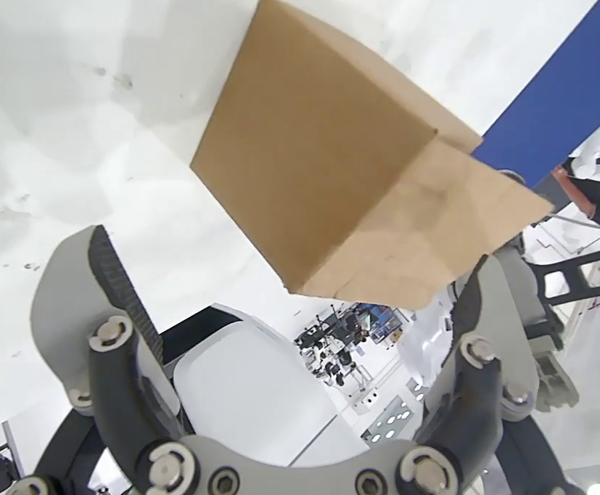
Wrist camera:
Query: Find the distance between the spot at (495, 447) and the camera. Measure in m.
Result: Somewhere near 0.069 metres.
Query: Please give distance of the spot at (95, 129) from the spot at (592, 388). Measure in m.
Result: roughly 8.194 metres
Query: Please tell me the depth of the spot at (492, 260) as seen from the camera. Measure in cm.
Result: I'd say 11.5 centimetres.
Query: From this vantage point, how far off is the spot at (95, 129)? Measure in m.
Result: Its depth is about 0.116 metres.
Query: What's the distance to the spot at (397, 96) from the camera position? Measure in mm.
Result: The depth is 105 millimetres.
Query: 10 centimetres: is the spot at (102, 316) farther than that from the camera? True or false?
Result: False.
